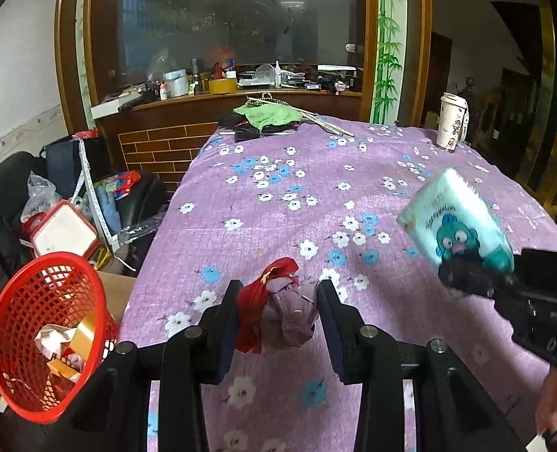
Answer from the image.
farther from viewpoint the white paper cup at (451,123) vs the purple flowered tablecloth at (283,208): The white paper cup
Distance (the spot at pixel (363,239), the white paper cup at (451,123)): 59cm
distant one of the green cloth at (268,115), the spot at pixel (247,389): The green cloth at (268,115)
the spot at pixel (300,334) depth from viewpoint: 11cm
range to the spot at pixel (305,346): 18cm
